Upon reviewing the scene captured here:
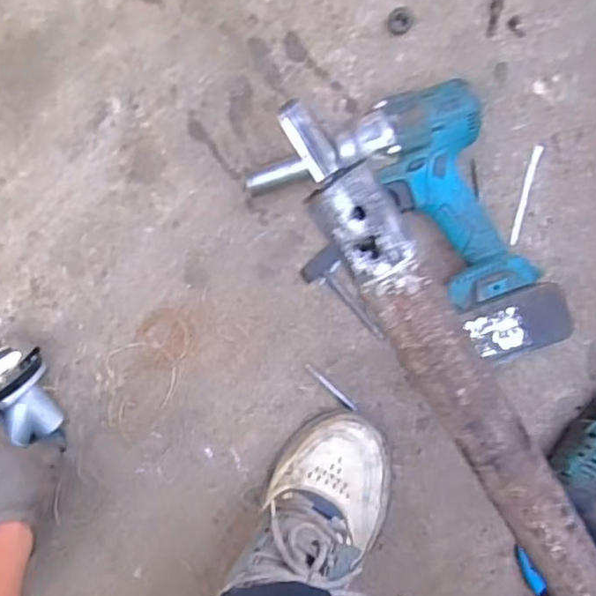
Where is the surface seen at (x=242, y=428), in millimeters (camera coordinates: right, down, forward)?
(-54, 124, 581)

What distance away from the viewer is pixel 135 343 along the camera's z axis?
58.7cm

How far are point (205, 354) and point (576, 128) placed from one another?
0.400m

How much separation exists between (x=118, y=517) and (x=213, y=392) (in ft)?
0.494

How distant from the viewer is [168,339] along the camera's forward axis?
58.6 cm

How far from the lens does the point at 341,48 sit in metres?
0.628

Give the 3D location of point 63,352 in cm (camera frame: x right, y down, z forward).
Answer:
(-22.4, 5.3, 58.1)

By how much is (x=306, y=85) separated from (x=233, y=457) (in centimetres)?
35.1

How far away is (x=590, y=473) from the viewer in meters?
0.548

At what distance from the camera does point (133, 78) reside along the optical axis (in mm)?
605

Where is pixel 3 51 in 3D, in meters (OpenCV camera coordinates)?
(-0.269, -0.219, 0.587)

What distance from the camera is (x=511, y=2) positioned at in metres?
0.648

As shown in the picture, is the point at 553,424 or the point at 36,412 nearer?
the point at 36,412

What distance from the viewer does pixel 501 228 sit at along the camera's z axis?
619mm

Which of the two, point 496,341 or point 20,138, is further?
point 20,138

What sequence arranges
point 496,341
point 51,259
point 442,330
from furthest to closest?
point 51,259 > point 496,341 > point 442,330

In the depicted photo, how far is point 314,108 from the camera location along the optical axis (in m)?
0.622

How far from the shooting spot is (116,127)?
59.9 centimetres

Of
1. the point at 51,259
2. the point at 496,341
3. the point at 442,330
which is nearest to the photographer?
the point at 442,330

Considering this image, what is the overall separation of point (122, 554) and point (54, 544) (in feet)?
0.222

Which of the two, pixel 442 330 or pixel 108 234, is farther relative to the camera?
pixel 108 234

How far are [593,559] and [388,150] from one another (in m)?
0.387

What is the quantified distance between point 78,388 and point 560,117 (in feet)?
1.689
